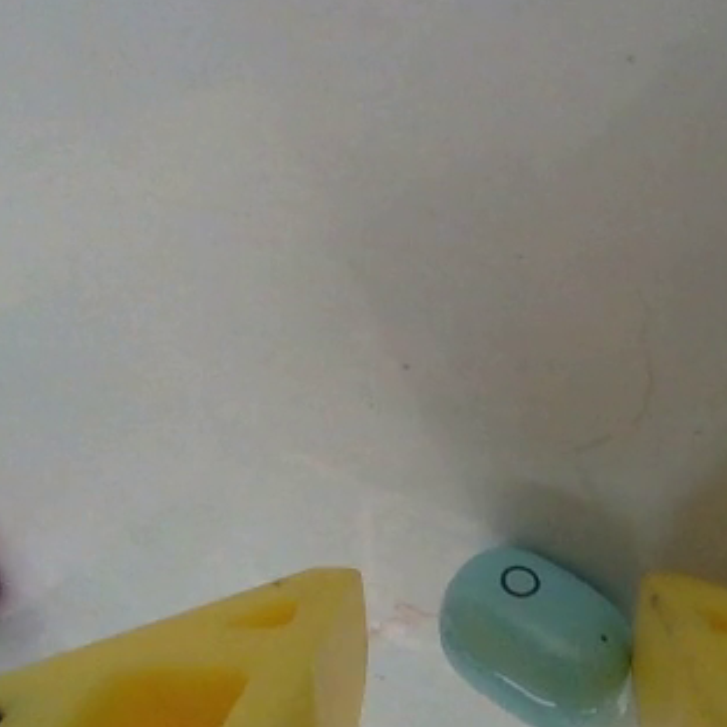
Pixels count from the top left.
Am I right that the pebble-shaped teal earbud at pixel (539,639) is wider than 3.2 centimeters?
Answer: no
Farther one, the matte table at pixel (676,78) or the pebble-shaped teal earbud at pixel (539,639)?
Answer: pebble-shaped teal earbud
